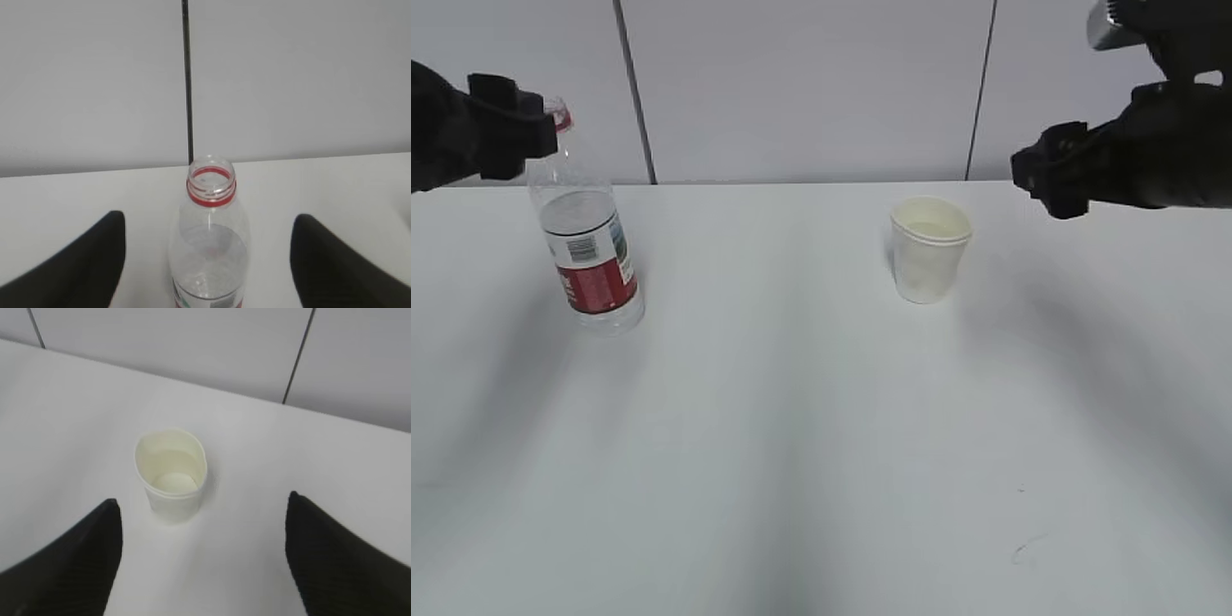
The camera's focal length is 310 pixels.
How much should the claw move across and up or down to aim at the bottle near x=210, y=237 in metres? left by 0.000, down by 0.055
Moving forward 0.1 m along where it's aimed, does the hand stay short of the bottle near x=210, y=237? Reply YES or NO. NO
